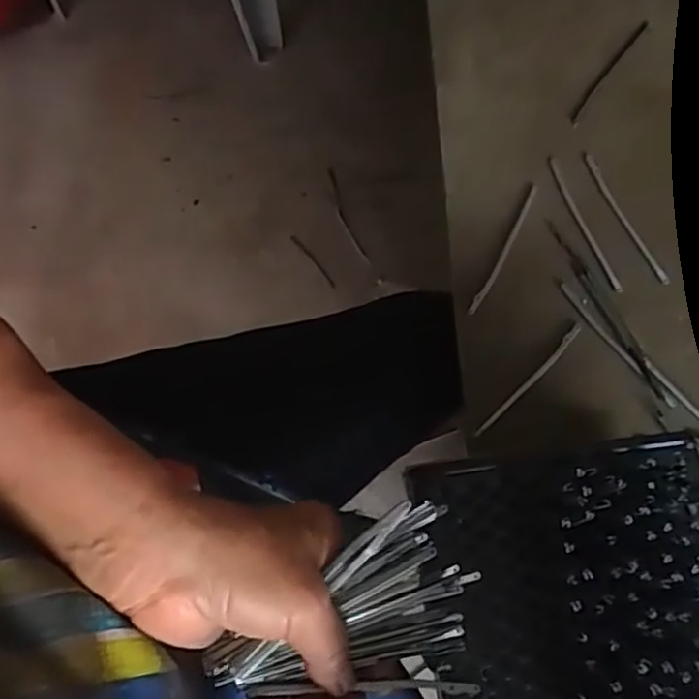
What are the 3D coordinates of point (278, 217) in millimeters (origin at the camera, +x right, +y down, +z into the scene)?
(-109, -202, 1049)

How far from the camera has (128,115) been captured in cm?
104.8

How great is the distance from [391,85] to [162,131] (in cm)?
36.1

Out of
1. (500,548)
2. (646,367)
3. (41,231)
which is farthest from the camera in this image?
(41,231)

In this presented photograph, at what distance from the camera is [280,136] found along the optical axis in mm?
1069

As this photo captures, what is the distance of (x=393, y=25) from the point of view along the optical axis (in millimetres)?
1091

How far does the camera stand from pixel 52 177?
1.030 meters

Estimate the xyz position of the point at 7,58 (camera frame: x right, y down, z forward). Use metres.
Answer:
(-0.527, -0.448, 1.056)

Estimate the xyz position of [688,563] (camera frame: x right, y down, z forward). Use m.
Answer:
(0.152, 0.096, 0.307)

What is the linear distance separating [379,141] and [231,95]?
24.3cm

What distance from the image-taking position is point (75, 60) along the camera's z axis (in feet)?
3.462

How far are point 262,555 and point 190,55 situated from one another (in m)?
0.986

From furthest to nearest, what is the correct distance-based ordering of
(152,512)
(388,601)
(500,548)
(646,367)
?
(646,367)
(500,548)
(388,601)
(152,512)

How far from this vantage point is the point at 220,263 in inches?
41.15

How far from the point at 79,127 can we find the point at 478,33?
2.419 feet

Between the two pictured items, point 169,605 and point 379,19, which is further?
point 379,19

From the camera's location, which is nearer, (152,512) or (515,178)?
(152,512)

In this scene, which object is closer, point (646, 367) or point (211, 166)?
point (646, 367)

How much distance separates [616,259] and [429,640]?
29.2 centimetres

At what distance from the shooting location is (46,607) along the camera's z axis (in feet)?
0.839

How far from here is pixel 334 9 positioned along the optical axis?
3.727 ft

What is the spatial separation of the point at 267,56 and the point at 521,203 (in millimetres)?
751

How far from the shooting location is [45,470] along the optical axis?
0.271m
